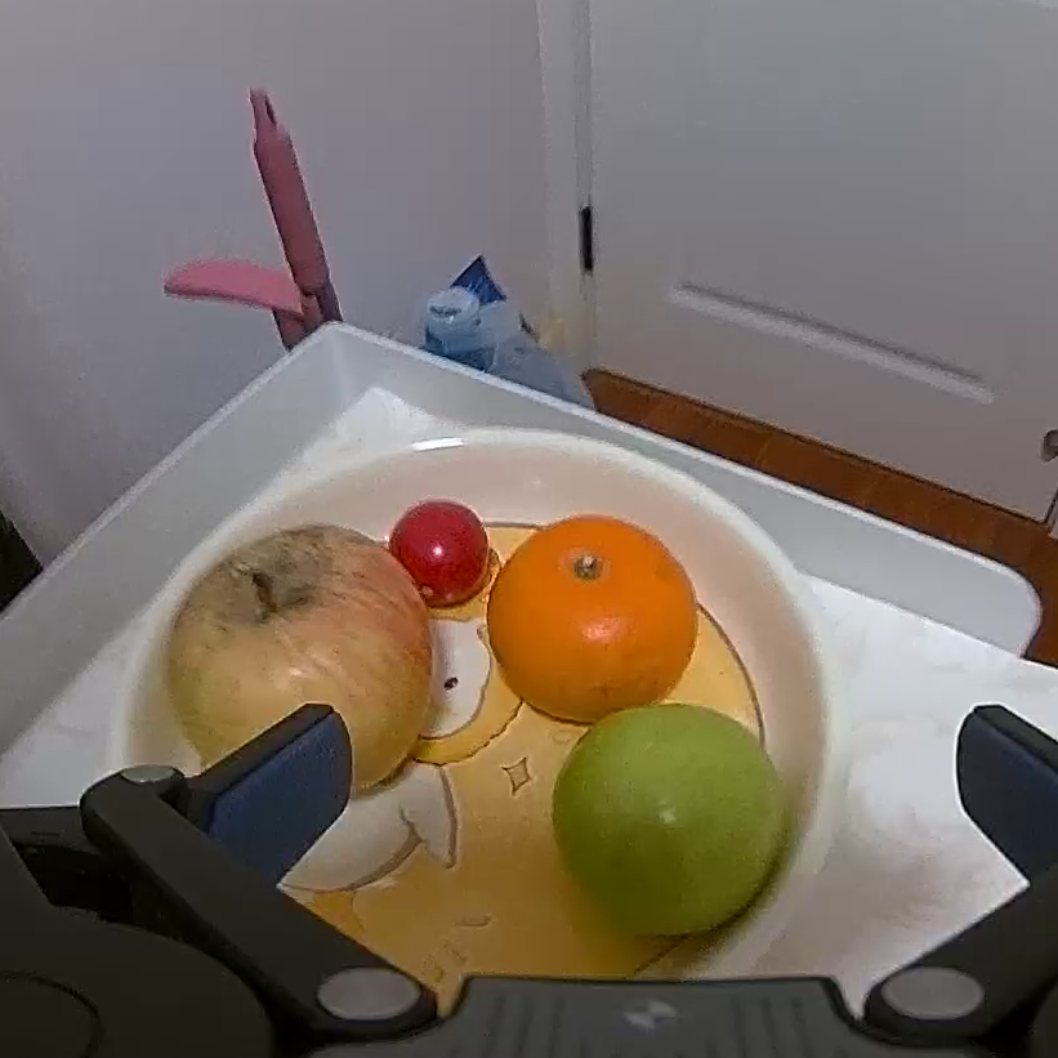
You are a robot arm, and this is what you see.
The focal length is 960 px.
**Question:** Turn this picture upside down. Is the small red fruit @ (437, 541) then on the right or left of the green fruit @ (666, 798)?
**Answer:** right

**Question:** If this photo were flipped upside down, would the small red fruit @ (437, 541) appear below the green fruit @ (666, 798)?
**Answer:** yes

